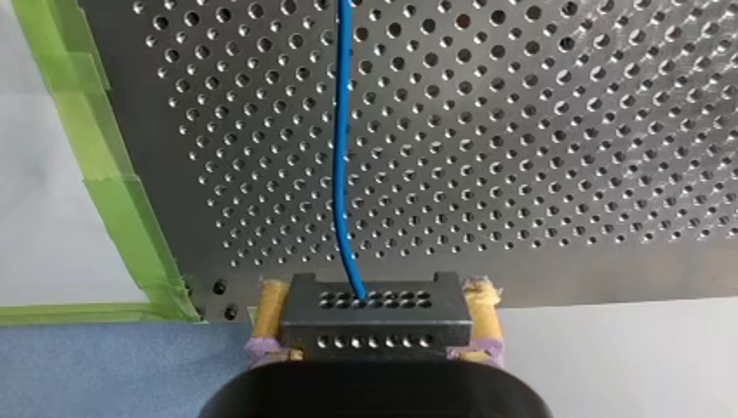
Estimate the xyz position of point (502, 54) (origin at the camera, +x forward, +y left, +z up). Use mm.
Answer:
(317, -79, 102)

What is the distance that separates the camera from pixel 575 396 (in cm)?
51.3

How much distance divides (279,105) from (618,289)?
0.973 feet

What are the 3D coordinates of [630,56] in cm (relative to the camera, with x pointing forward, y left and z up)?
(31.1, -15.3, 9.9)

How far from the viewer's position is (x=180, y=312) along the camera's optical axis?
1.505 ft

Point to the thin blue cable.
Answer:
[342, 157]

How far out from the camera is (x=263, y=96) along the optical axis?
1.115ft

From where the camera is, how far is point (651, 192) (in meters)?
0.365

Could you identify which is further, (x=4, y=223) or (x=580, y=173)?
(x=4, y=223)

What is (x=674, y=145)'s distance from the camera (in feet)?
1.124

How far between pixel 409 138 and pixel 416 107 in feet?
0.071

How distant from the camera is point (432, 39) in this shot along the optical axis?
1.020ft

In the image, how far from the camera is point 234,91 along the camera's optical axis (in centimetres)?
33.7

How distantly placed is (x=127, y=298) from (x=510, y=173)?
338mm

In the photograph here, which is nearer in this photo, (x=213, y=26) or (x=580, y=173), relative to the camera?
(x=213, y=26)

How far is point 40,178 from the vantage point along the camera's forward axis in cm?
38.5

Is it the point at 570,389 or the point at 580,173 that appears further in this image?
the point at 570,389
